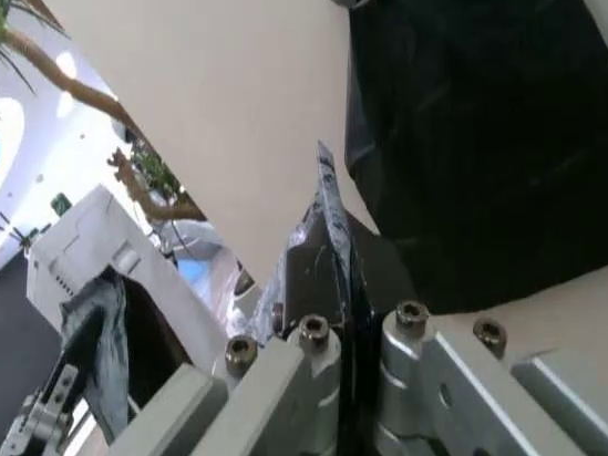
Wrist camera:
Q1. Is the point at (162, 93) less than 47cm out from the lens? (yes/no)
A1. No

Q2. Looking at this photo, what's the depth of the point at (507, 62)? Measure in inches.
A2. 14.8in.

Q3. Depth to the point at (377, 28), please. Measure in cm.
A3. Depth: 41.8cm.

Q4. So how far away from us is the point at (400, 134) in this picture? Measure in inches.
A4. That's 18.4in.

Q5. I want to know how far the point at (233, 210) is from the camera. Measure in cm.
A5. Around 76.9cm.

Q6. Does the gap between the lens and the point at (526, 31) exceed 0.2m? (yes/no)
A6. Yes

